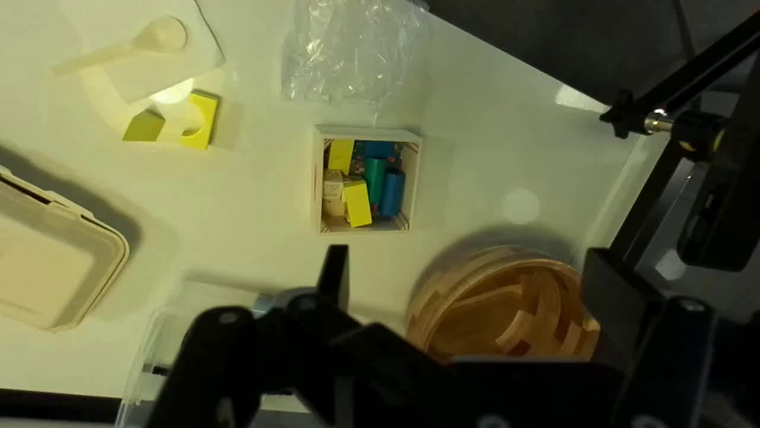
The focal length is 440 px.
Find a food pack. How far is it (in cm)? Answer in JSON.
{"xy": [48, 262], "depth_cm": 46.6}
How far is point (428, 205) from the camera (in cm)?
68.2
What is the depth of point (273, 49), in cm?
52.9
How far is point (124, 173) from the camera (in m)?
0.531
